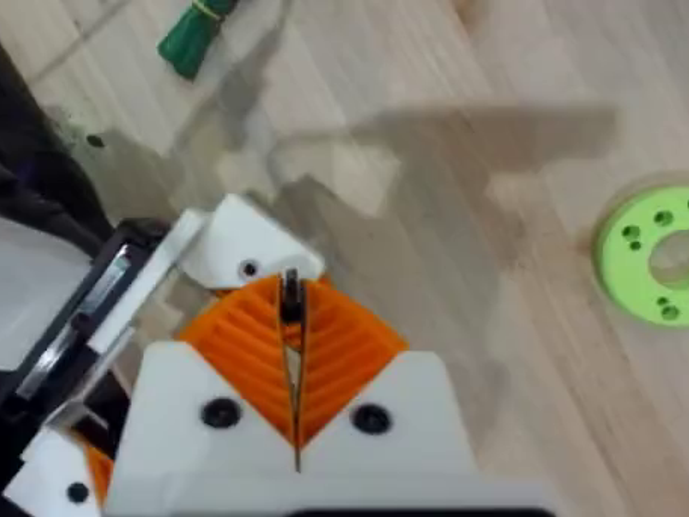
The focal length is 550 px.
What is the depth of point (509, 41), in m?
0.346
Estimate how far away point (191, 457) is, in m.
0.122
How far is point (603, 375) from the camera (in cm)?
38.2
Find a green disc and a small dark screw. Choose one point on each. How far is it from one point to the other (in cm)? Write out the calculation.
Green disc: at (685, 301), depth ≈ 34.2 cm
Small dark screw: at (221, 410), depth ≈ 13.9 cm
Offset across the image ≈ 26.5 cm
Depth offset = 34.2 − 13.9 = 20.3 cm
Straight-line distance = √(offset across the image² + depth offset²) = √(26.5² + 20.3²) = 33.4 cm
